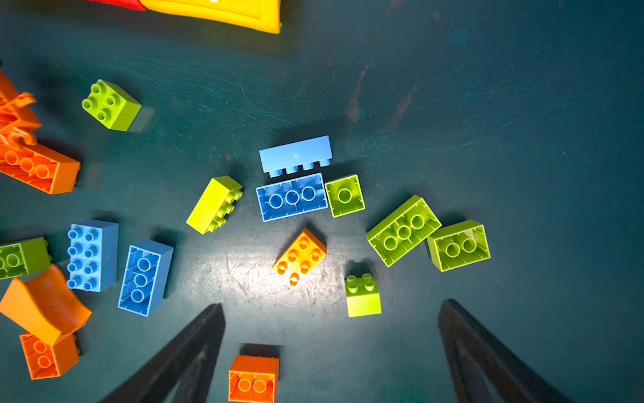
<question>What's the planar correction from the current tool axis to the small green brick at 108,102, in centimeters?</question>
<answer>19.7 centimeters left, then 5.8 centimeters up</answer>
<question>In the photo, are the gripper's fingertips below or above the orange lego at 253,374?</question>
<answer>above</answer>
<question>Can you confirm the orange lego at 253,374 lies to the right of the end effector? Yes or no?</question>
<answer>no</answer>
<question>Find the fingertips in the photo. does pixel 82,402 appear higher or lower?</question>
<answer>lower</answer>
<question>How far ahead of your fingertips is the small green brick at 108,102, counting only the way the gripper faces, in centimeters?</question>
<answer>16.1 centimeters</answer>
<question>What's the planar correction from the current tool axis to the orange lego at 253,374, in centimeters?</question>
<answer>6.9 centimeters left, then 17.5 centimeters down</answer>
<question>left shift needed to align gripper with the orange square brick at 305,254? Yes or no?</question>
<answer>yes</answer>
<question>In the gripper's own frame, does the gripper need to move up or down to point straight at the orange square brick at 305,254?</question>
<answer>down</answer>
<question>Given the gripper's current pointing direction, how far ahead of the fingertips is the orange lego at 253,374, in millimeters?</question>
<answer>65 millimeters</answer>
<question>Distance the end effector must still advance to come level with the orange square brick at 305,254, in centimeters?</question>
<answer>11.0 centimeters</answer>
